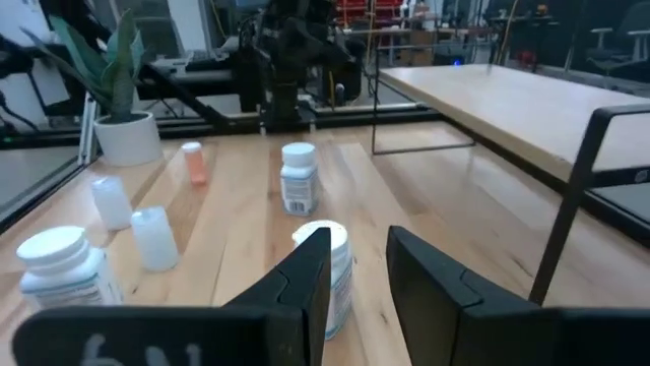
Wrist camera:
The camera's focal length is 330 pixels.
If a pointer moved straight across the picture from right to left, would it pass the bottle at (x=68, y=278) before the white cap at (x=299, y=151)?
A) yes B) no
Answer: B
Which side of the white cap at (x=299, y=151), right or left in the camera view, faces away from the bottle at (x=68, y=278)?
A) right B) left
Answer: A
